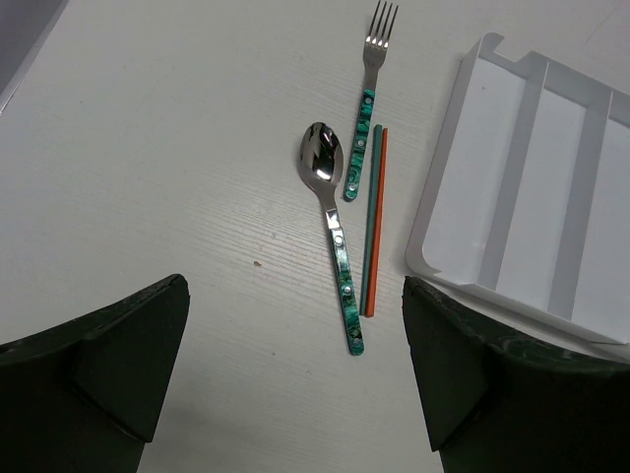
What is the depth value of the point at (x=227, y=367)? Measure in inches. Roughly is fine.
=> Maybe 13 in.
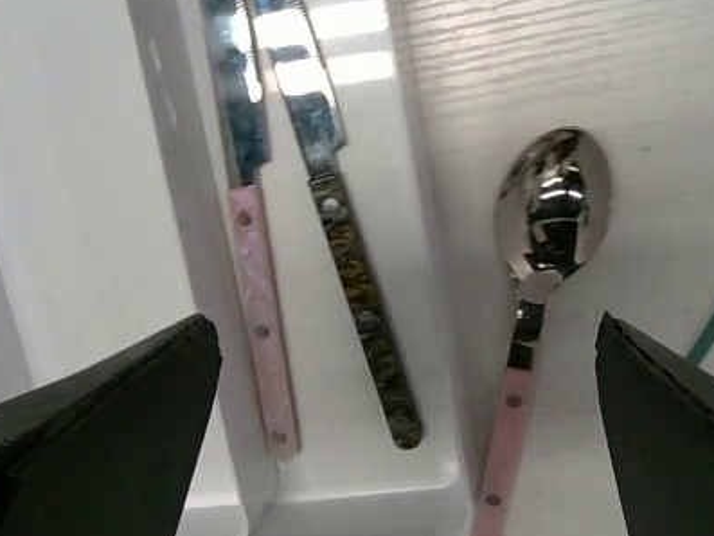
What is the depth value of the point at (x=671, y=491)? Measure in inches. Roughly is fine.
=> Maybe 4 in.
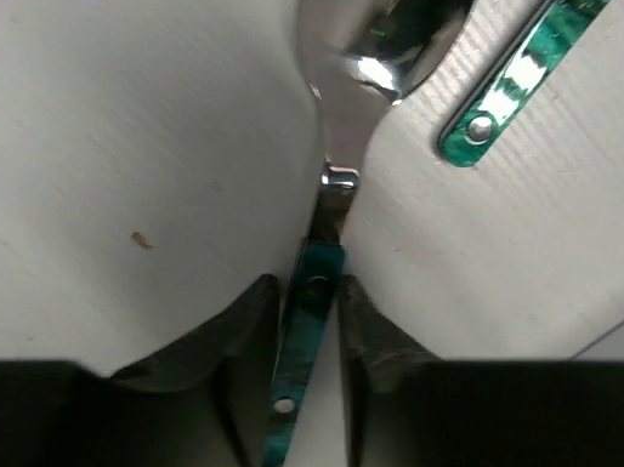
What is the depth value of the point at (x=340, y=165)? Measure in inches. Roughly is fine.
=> Maybe 5 in.
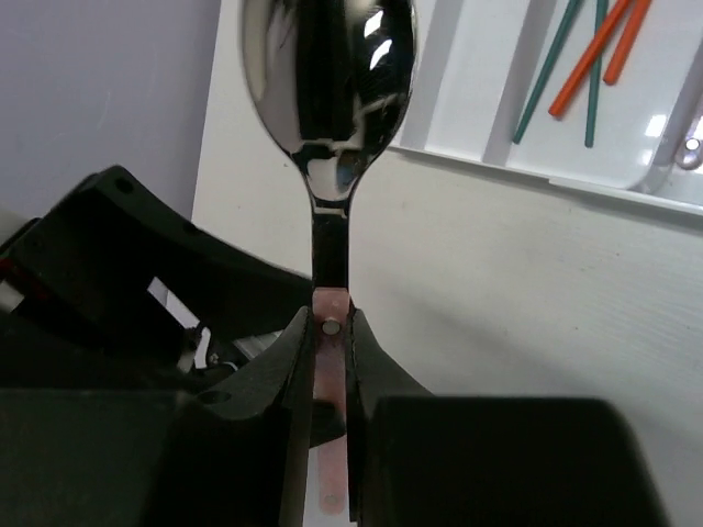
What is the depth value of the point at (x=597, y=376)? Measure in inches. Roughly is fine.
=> Maybe 11 in.
